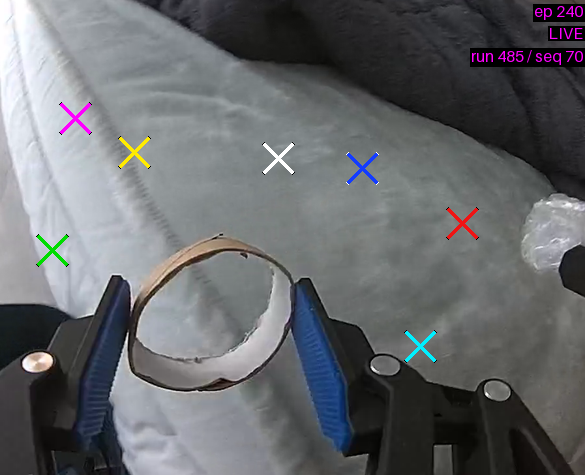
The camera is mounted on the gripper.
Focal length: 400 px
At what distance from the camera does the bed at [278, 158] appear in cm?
24.9 cm
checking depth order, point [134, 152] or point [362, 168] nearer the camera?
Point [134, 152]
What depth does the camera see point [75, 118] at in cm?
24.9 cm
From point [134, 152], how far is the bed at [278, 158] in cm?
9.0 cm
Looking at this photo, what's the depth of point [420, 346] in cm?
18.9 cm
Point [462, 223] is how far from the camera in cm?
28.0 cm
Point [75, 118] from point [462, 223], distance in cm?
29.3 cm
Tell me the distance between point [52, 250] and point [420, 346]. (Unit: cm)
28.9 cm
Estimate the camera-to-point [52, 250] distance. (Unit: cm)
29.7 cm
